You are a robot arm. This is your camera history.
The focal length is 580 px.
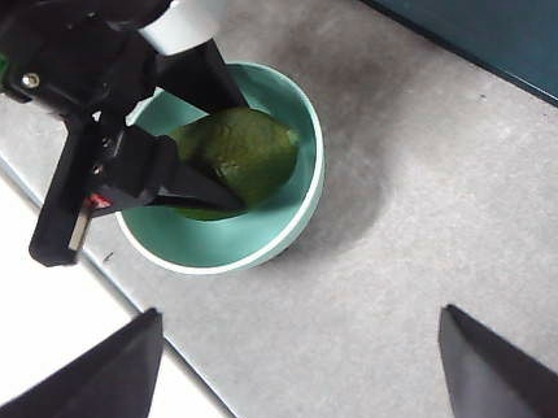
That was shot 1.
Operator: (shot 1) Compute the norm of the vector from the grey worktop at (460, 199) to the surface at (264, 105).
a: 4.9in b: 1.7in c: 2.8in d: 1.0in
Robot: a
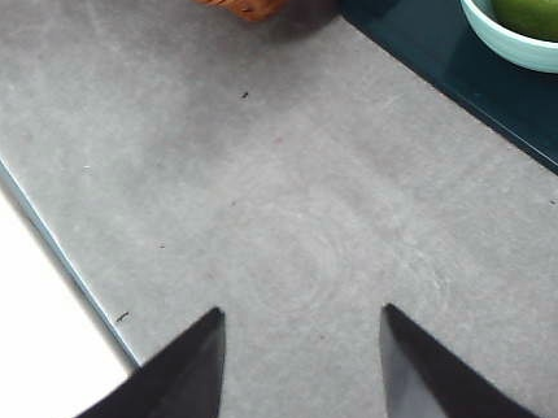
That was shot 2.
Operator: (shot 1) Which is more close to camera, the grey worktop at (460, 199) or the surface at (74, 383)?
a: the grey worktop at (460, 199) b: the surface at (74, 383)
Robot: b
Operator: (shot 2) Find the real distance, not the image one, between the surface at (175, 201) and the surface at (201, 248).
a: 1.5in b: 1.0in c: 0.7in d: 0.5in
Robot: a
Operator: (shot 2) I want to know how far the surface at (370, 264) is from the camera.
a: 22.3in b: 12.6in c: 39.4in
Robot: b
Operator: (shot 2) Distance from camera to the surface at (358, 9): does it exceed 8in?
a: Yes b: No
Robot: a
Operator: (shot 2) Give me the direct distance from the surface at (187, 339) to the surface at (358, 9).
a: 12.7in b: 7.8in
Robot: a
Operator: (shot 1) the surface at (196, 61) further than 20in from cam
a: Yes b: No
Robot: b
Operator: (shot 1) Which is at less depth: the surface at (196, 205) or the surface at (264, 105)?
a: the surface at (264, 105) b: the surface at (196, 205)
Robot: b
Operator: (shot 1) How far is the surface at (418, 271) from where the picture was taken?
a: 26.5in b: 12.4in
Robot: b
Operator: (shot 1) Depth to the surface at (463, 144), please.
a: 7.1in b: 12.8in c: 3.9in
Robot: b
